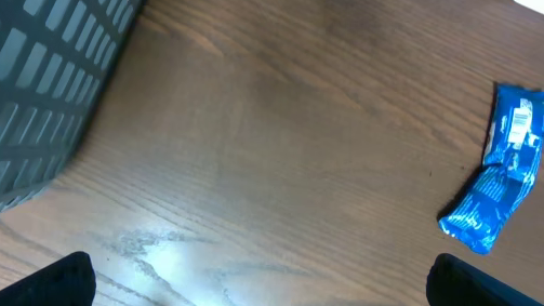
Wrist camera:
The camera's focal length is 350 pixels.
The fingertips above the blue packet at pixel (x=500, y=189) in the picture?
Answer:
No.
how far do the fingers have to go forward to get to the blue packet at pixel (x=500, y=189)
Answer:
240 mm.
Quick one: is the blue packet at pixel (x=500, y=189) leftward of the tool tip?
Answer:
No.
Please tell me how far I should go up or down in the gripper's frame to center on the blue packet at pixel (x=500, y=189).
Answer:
Down by 127 mm.
